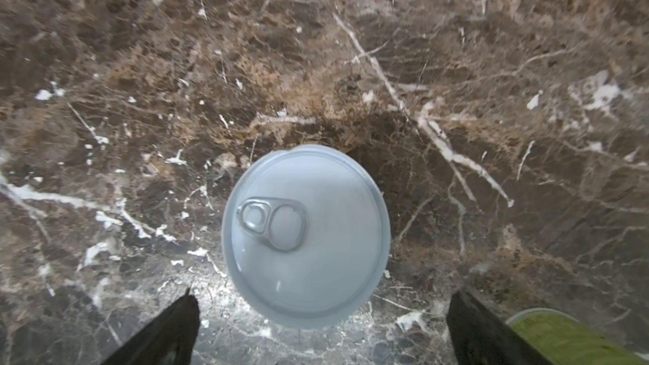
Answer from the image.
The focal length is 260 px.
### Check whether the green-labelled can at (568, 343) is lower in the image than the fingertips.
yes

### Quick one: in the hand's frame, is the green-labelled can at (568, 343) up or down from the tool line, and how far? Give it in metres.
0.055 m down

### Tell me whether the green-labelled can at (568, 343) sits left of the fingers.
no

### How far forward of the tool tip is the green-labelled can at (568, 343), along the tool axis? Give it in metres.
about 0.018 m

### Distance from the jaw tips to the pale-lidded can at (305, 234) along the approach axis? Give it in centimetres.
about 2.9 cm

